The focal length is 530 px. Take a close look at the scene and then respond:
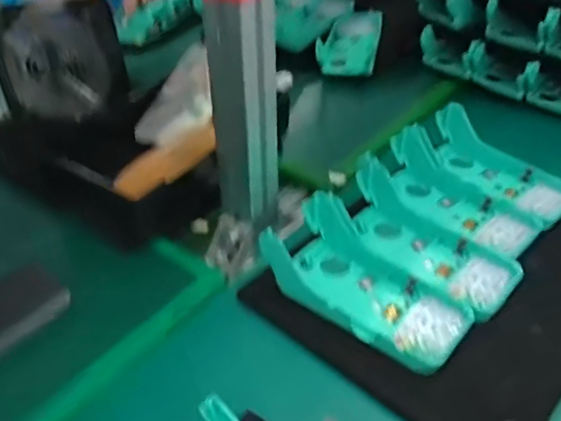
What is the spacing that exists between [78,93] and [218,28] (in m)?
0.36

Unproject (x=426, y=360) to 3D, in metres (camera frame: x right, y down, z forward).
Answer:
(0.108, 0.111, 0.406)

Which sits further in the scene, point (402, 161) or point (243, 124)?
point (402, 161)

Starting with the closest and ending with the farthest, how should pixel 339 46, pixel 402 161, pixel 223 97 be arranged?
pixel 223 97 → pixel 402 161 → pixel 339 46

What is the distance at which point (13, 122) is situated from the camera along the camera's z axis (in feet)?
2.27

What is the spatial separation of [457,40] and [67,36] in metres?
0.57

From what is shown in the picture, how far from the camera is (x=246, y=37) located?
1.314 ft

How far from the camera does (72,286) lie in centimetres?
47.3

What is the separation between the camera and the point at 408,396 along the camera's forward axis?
39.8 cm

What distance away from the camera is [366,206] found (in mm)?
575

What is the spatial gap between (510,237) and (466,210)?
55 mm

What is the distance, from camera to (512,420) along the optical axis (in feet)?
1.26

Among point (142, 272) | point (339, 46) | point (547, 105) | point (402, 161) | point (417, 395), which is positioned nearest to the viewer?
point (417, 395)

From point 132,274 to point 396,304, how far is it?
23.6cm

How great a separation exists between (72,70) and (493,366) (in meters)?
0.59

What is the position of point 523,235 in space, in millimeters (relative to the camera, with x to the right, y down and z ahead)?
(236, 24, 544)

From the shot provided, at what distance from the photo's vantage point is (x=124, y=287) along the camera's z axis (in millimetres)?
472

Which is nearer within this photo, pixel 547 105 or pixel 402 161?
pixel 402 161

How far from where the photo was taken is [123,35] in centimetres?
104.3

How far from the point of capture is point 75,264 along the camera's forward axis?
1.659 feet

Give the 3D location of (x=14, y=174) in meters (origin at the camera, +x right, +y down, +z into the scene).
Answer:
(-0.333, -0.045, 0.642)

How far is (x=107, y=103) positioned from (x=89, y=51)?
6.9 centimetres

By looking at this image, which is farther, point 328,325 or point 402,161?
point 402,161
